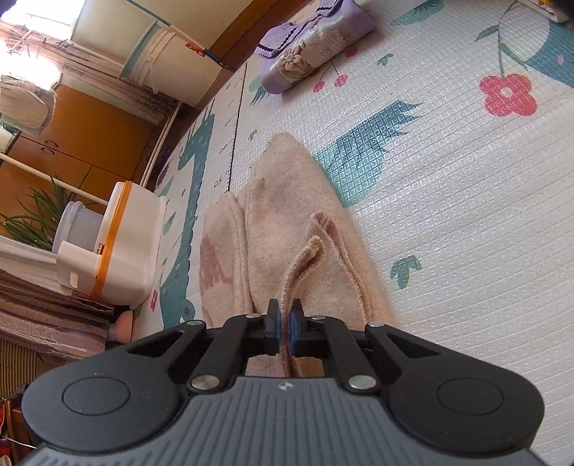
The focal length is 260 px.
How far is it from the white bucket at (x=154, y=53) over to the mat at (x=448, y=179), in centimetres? 129cm
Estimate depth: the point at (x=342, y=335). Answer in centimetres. 8cm
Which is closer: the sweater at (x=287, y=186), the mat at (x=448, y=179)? The mat
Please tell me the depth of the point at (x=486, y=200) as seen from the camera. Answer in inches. 6in
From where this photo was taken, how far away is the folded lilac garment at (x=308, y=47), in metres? 0.33m
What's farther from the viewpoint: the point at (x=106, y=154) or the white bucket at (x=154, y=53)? The point at (x=106, y=154)
